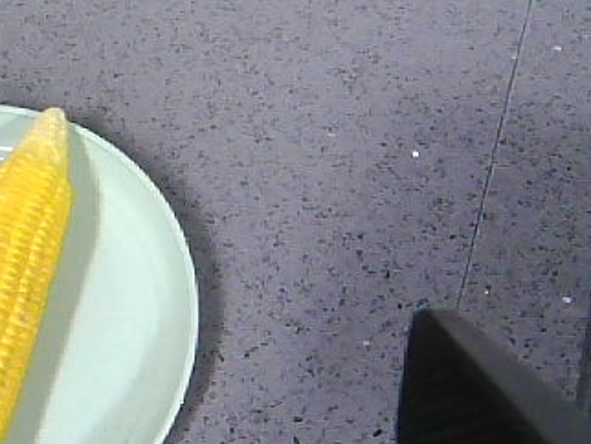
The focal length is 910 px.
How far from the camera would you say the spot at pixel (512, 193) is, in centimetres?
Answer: Estimated at 44.5 cm.
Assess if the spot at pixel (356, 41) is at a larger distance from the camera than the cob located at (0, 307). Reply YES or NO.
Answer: YES
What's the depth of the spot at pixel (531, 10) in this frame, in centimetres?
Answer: 49.9 cm or so.
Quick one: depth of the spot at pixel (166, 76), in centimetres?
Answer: That's 44.7 cm.
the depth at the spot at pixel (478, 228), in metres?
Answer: Approximately 0.433 m.
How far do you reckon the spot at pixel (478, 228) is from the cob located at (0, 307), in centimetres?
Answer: It's about 22.0 cm.
